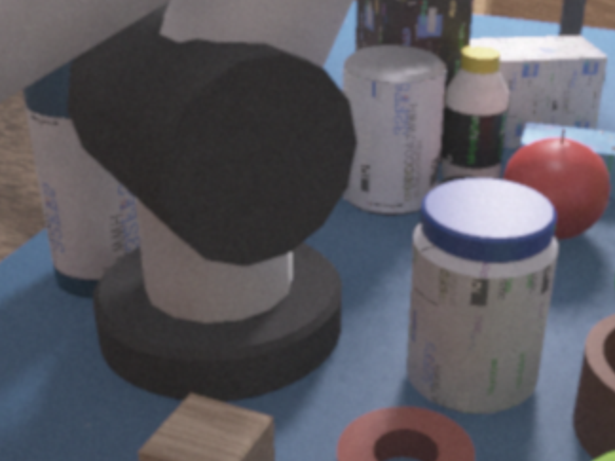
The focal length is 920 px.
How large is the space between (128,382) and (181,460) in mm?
122

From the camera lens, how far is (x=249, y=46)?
0.441 m

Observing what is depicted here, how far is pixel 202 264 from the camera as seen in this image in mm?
489

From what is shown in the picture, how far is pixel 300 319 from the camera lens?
0.507 meters

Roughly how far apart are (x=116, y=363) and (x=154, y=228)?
0.080m

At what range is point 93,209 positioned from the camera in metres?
0.563

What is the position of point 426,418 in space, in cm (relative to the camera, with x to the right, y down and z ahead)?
(6.0, 9.5, 45.6)

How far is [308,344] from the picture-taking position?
0.504 metres

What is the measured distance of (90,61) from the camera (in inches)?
19.41

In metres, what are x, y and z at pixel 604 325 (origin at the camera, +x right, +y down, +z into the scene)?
(0.158, 0.050, 0.476)

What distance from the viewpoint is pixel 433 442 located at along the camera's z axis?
0.442m

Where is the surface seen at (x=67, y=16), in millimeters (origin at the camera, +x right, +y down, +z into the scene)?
(-96, -86, 383)

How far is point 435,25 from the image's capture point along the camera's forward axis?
715 mm

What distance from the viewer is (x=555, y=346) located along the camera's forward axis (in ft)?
1.775
